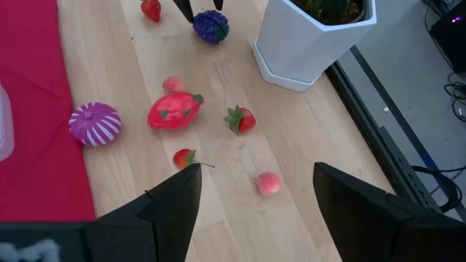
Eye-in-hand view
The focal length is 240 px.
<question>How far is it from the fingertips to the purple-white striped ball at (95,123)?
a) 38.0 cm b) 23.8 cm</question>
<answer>b)</answer>
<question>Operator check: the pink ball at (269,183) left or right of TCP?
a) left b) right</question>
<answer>b)</answer>
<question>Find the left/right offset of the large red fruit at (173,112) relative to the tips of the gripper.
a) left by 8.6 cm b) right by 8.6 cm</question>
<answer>a)</answer>
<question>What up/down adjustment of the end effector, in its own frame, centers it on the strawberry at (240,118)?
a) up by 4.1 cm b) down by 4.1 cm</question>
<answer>b)</answer>
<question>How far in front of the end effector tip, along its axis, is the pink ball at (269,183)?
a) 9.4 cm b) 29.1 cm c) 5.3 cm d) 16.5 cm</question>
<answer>d)</answer>
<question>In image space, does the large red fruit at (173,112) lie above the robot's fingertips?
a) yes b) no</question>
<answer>a)</answer>
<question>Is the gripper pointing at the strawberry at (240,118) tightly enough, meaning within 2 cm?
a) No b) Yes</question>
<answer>a)</answer>
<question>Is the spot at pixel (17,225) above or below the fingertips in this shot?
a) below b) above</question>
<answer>a)</answer>
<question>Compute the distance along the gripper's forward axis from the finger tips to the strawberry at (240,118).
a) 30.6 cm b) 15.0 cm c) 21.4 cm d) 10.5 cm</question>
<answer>c)</answer>
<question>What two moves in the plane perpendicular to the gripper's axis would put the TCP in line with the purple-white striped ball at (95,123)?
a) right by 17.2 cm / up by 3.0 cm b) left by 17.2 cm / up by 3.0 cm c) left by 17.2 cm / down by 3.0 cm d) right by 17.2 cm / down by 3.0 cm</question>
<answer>c)</answer>
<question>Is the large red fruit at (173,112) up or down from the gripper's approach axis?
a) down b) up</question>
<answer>a)</answer>
